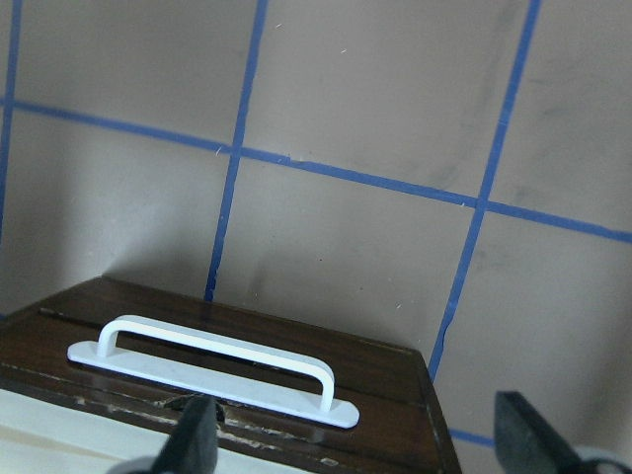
**Question:** How far must the arm move sideways so the gripper is aligned with the white bar handle? A rough figure will do.
**Answer:** Left by 0.04 meters

